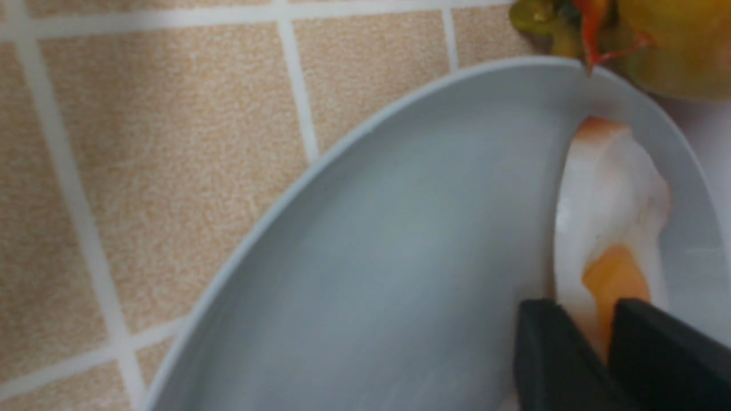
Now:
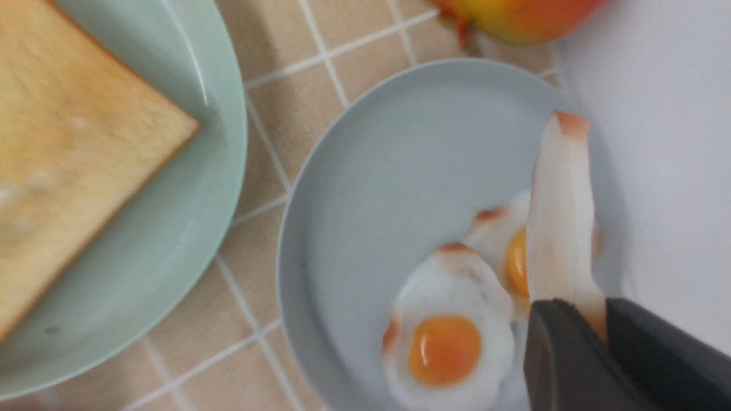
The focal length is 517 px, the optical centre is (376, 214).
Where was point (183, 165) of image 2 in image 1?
out of view
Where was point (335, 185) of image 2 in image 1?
[271, 317]
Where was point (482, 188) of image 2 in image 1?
hidden
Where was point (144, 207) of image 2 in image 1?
out of view
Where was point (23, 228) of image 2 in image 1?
out of view
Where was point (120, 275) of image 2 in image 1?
out of view
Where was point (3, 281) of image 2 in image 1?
out of view
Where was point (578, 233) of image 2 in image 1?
moved
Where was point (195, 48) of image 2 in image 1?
out of view
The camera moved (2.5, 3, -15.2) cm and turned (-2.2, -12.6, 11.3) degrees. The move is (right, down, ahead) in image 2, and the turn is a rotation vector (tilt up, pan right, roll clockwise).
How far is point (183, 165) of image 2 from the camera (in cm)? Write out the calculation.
In image 1: out of view, so can't triangulate
Depth by eye ≈ 21.6 cm
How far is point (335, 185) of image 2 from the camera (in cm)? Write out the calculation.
In image 1: (271, 317)
Lens distortion: small
Without the rotation = (271, 317) rotated by (2.2, 12.6, -11.3) degrees = (405, 302)
Parallax in y = 302 − 185 = 117 px
Pixels from centre = 302 − 214 = 88 px
Depth = (focal length × move down − pixels from centre × move ahead) ÷ parallax = (517 × 3 − 88 × (-15.2)) ÷ 117 = (1551 − (-1337.6)) ÷ 117 = 2888.6 ÷ 117 = 24.7 cm
